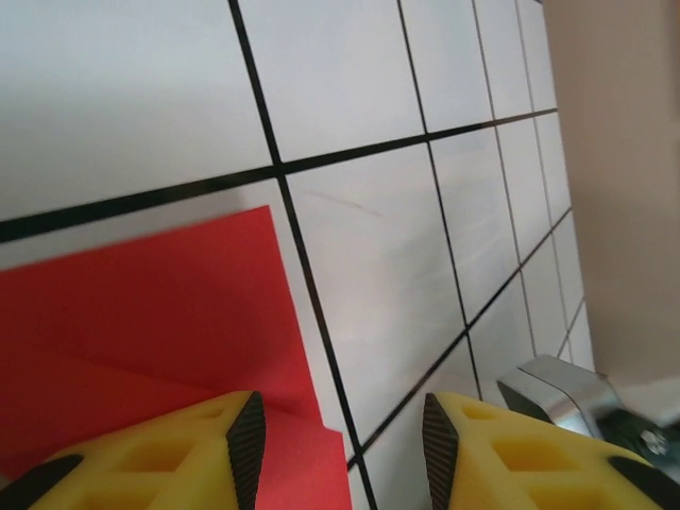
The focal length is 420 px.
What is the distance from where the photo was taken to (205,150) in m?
0.107

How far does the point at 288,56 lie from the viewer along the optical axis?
132 mm

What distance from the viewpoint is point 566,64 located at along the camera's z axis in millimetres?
448

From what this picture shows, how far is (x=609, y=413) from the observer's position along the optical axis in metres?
0.124

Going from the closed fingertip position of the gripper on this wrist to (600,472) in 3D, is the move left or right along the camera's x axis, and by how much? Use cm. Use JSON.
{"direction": "right", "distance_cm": 3.6}

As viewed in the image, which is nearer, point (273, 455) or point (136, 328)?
point (136, 328)

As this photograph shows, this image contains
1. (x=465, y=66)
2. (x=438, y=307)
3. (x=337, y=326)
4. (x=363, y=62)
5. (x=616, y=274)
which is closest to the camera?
(x=337, y=326)

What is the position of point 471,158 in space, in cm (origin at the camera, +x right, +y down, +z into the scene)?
(7.6, -5.6, 24.0)

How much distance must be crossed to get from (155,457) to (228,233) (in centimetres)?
5.4

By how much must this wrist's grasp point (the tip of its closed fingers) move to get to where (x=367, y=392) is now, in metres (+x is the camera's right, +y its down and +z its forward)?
(0.009, 0.015, 0.058)

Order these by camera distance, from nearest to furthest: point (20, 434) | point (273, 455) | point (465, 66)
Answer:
1. point (20, 434)
2. point (273, 455)
3. point (465, 66)

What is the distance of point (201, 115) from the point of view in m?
0.107

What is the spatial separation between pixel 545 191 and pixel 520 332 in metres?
0.143

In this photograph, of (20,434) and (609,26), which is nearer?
(20,434)

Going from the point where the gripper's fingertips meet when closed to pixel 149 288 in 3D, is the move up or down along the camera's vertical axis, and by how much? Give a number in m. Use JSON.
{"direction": "up", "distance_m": 0.027}

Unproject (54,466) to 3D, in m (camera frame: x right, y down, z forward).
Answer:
(-0.042, 0.031, 0.062)

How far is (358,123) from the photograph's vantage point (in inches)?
6.24

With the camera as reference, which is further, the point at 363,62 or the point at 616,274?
the point at 616,274

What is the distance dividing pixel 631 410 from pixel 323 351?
94mm

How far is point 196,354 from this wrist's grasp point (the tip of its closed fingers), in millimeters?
37

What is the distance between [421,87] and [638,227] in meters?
0.397

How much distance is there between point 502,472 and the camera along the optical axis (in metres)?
0.061

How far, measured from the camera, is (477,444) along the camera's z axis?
6.8 cm

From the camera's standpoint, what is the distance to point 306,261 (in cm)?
13.3

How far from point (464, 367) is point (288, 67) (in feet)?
0.539

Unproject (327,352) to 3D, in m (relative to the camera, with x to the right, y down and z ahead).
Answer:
(-0.003, 0.031, 0.137)

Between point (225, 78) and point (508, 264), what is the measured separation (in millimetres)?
222
